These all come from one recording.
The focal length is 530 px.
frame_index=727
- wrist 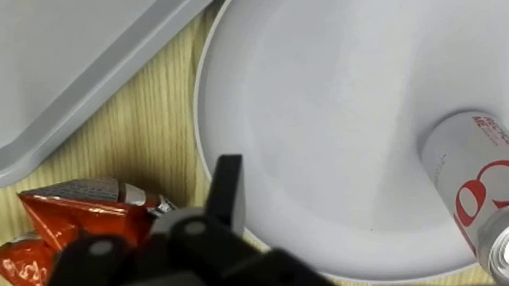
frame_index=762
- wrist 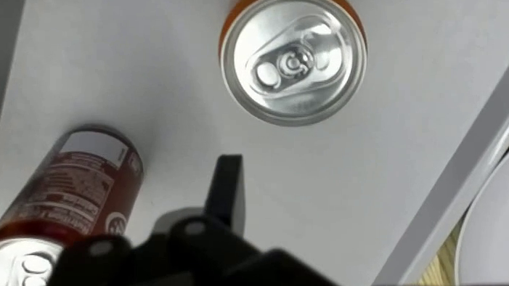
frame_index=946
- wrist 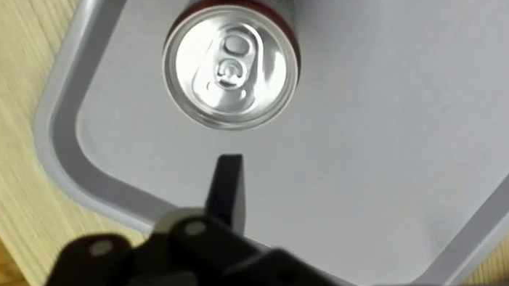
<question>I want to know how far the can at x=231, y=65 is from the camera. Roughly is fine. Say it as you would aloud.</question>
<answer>Two hundred ten millimetres</answer>
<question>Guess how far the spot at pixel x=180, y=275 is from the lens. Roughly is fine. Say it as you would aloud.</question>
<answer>One hundred eight millimetres</answer>
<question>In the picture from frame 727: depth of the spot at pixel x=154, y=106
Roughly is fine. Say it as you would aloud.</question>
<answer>Three hundred thirty-five millimetres</answer>
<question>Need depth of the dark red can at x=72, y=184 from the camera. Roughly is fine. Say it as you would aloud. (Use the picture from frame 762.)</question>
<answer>Two hundred sixty-eight millimetres</answer>
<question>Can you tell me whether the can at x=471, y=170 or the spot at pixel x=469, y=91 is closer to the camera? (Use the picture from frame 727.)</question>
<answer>The can at x=471, y=170</answer>
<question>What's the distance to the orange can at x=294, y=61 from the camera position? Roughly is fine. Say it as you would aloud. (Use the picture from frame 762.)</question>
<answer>One hundred ninety-five millimetres</answer>
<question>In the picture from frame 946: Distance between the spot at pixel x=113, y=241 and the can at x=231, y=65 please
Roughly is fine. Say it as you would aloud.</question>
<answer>One hundred thirteen millimetres</answer>
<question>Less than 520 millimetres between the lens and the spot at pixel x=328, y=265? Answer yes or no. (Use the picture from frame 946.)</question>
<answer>Yes</answer>
